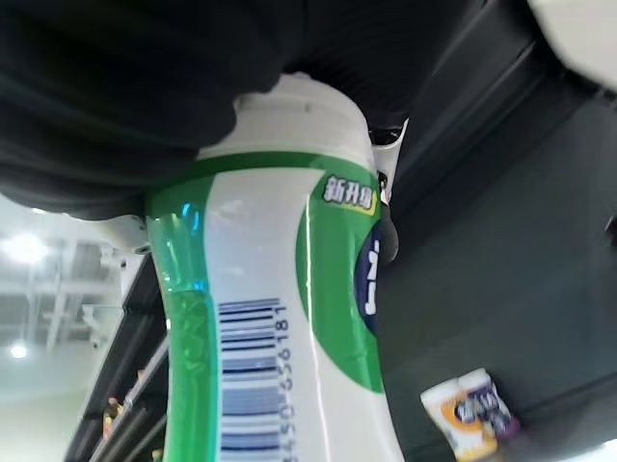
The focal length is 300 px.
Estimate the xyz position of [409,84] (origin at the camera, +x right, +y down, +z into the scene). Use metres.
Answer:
(0.026, -0.036, 0.068)

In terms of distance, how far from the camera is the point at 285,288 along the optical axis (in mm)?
59

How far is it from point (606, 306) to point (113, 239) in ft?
1.67

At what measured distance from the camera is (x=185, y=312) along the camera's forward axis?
0.07 metres

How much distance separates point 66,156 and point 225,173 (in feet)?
0.09

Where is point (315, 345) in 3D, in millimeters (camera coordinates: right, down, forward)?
(5, 19, 59)

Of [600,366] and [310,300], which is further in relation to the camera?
[600,366]

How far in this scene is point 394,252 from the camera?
0.325 ft

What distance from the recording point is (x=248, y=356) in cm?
5.8

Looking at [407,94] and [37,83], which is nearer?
[37,83]

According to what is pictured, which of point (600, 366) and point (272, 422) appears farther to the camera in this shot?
point (600, 366)

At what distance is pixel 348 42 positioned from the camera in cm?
5.8

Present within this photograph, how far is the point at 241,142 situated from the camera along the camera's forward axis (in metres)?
0.06

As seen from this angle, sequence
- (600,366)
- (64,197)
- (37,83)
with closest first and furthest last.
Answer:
1. (37,83)
2. (64,197)
3. (600,366)

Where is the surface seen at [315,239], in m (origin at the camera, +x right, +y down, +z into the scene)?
(0.005, -0.001, 0.061)

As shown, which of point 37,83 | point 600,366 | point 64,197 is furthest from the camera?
point 600,366

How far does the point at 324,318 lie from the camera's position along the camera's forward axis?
6.1 cm

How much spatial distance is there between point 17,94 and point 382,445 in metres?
0.09

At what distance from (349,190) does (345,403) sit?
0.142 ft

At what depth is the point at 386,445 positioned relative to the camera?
65 mm

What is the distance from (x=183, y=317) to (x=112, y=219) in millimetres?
34

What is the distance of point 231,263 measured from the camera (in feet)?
0.20
